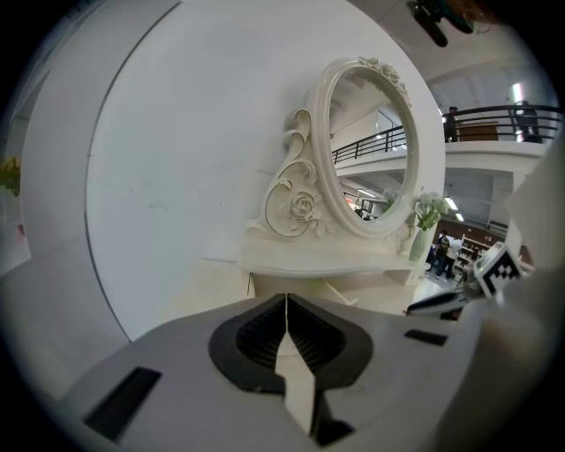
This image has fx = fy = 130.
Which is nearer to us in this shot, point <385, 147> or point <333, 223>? Point <333, 223>
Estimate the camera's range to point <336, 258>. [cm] ~30.2 cm
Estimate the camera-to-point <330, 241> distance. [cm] ~36.0 cm
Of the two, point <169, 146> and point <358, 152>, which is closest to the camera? Point <169, 146>
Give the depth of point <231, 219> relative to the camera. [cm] ~33.0 cm
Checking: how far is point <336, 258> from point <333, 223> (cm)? ~9.6 cm
